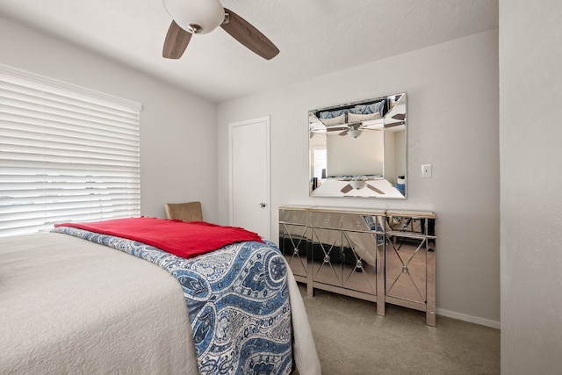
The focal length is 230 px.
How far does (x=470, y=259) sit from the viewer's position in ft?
6.97

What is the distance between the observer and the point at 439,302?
2.24 metres

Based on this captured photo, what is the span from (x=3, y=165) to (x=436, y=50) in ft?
12.8

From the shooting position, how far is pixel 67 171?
224 centimetres

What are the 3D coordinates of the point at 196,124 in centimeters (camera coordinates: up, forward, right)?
(94, 349, -126)

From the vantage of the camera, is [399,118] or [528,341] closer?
[528,341]

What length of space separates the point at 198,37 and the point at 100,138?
4.88ft

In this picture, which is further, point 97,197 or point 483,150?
point 97,197

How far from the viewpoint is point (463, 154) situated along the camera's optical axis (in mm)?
2145

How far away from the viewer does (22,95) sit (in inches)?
78.8

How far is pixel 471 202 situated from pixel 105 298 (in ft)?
8.72

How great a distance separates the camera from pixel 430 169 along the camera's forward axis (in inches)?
89.5

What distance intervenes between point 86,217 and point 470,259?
371 cm

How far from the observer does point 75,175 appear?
230 cm

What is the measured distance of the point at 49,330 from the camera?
0.61 metres

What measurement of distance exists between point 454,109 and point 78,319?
2.87 metres

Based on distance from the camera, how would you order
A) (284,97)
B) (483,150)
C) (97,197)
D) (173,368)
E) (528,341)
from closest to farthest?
(528,341) < (173,368) < (483,150) < (97,197) < (284,97)

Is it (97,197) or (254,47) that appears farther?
(97,197)

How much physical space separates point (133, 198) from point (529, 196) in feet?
10.5

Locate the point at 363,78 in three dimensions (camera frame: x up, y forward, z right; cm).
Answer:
(121, 261, 91)

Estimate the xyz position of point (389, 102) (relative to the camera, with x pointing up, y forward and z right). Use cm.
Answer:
(88, 244, 113)

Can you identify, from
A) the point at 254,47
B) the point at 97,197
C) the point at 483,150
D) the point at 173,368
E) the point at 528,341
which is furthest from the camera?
the point at 97,197

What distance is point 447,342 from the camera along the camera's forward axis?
1.82 meters
